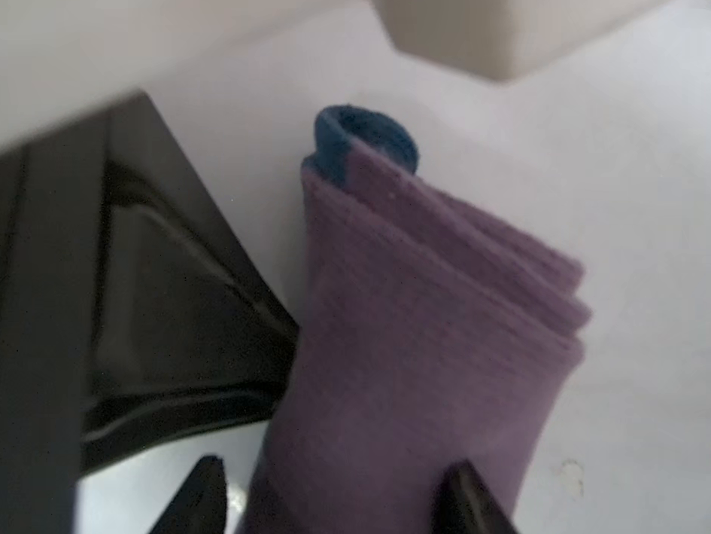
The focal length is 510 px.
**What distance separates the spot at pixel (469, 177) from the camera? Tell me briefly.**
From the viewpoint of this photo, the spot at pixel (469, 177) is 13.8 cm away.

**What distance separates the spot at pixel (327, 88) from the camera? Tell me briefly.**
From the viewpoint of this photo, the spot at pixel (327, 88) is 12.8 cm away.

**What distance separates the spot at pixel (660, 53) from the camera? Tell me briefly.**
From the viewpoint of this photo, the spot at pixel (660, 53) is 14.6 cm away.

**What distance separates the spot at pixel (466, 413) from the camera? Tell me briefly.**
From the viewpoint of this photo, the spot at pixel (466, 413) is 8.5 cm away.

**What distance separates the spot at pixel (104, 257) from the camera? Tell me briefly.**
From the viewpoint of this photo, the spot at pixel (104, 257) is 5.6 cm away.

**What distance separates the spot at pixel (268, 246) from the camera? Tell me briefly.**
From the viewpoint of this photo, the spot at pixel (268, 246) is 12.9 cm away.

